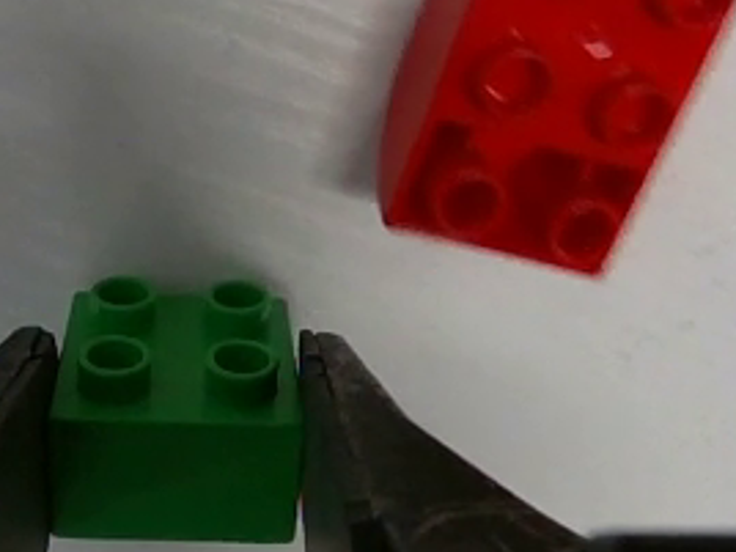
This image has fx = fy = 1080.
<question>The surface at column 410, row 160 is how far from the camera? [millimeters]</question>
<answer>136 mm</answer>
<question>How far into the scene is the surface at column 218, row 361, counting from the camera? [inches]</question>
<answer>5.4 in</answer>
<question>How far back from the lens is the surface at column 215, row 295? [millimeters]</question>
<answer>153 mm</answer>
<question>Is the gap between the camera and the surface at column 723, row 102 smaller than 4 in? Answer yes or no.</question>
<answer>no</answer>
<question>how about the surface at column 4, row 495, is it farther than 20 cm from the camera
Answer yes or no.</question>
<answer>no</answer>
